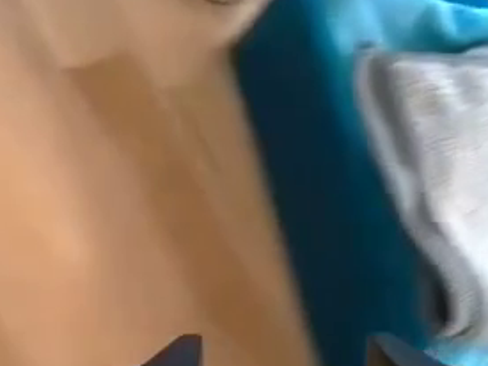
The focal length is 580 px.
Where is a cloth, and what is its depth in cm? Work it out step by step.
Pixel: (464, 112)
Endpoints: (459, 56), (475, 343)
Size in pixels = √((475 - 459)² + (343 - 56)²) = 287 px
True size ≈ 14.0 cm
Depth = focal length × true size / size in pixels = 580 × 14.0 / 287 = 28.3 cm
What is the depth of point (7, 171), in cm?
21.2
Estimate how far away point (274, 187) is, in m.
0.292
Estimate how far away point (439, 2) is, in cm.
29.9
